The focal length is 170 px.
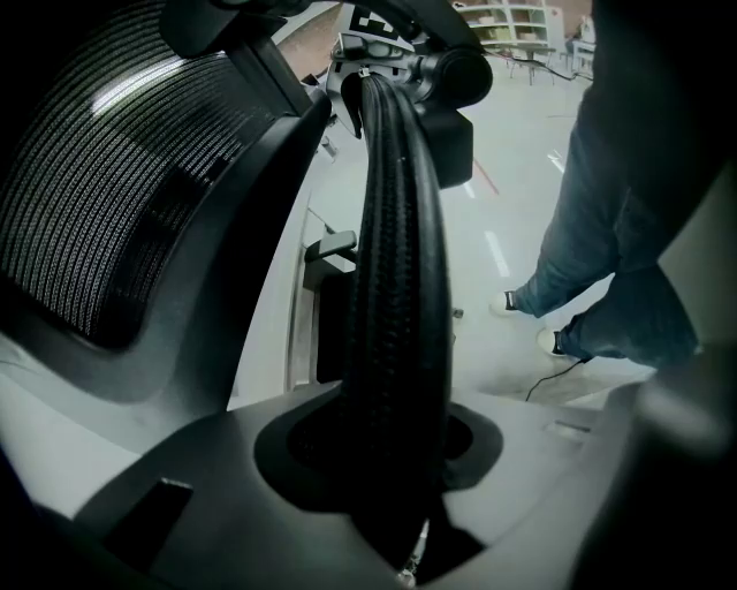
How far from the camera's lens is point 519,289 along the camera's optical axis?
2.418 ft

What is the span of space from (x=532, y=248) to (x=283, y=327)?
4.605 feet

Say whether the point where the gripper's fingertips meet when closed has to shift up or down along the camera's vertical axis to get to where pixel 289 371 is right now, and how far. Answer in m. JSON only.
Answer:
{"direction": "down", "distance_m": 0.214}

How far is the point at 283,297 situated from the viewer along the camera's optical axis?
0.595 metres

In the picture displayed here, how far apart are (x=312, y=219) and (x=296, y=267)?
0.305 metres

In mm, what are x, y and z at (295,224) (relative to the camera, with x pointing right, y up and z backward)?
(-334, 298, -681)

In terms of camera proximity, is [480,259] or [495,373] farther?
[480,259]

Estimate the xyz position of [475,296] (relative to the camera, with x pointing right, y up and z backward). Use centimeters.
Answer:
(59.6, -1.9, -93.3)

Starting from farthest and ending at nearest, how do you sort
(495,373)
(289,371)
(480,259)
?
(480,259) → (495,373) → (289,371)

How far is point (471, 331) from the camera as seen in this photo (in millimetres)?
881

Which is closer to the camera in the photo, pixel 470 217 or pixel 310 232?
pixel 310 232

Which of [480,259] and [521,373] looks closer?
[521,373]

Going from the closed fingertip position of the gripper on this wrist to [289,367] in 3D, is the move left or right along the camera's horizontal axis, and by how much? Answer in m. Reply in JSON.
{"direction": "left", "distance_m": 0.294}

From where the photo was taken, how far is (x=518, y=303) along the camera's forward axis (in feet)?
2.406

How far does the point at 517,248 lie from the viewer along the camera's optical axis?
89.5 centimetres

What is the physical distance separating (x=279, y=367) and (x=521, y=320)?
1.162 metres

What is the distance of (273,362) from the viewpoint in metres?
0.539

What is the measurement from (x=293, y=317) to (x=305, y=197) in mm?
556

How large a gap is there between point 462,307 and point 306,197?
3.323 ft

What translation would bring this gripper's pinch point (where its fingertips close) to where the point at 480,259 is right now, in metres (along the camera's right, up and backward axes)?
(0.672, 0.266, -0.877)

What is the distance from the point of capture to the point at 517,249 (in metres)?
0.893

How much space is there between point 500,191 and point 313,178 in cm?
259.8

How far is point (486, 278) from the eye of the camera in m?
0.937

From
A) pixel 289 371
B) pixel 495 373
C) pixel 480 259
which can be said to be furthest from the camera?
pixel 480 259

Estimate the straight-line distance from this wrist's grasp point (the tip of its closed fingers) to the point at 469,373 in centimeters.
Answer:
94.0

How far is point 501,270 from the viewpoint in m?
0.909

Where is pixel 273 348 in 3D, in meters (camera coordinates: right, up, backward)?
(-0.355, -0.197, -0.554)
